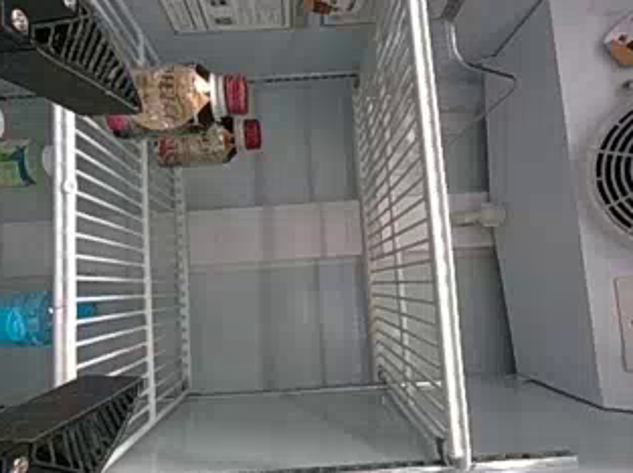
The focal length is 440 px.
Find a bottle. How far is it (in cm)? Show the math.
Position in the image: (211, 146)
Edge pixels: (158, 160), (259, 131)
Apparent size = sqrt((259 - 158)^2 + (160 - 131)^2) = 105 px
Real size ≈ 12.7 cm
Distance = focal length * real size / apparent size = 440 * 12.7 / 105 = 53.2 cm
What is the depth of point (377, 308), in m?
0.613
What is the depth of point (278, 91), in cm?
69.1
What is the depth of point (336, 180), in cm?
68.3
